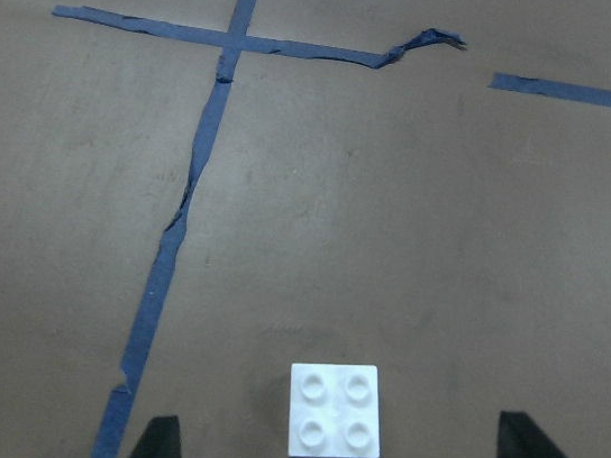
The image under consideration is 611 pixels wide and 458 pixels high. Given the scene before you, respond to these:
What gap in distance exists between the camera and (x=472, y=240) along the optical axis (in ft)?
0.766

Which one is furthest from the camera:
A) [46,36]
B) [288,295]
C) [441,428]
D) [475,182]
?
[46,36]

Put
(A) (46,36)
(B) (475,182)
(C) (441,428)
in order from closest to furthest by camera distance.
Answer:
(C) (441,428)
(B) (475,182)
(A) (46,36)

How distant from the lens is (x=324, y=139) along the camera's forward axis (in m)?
0.254

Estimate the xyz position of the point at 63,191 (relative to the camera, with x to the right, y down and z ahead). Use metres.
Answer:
(-0.112, -0.017, 0.241)

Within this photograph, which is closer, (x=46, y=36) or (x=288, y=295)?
(x=288, y=295)

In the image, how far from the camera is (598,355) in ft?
0.703

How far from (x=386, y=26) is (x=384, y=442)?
209mm

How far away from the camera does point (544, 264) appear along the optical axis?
0.230 m

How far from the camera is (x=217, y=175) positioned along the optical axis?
245mm

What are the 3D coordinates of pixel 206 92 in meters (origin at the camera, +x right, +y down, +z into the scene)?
(-0.050, -0.069, 0.264)

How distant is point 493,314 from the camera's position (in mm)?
220

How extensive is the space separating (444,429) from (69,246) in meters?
0.176

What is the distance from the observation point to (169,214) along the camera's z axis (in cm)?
23.7

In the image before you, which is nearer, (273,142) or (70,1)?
(273,142)

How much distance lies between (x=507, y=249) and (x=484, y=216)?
18 millimetres

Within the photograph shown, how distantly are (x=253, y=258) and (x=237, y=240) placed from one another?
0.011 meters

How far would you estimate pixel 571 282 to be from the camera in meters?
0.226

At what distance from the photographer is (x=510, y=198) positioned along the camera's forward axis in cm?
24.2

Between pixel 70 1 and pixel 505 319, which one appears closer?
pixel 505 319

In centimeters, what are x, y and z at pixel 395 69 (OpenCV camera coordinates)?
(4.6, -8.2, 27.1)

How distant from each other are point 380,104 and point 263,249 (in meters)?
0.096

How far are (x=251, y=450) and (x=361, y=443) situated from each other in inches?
1.83
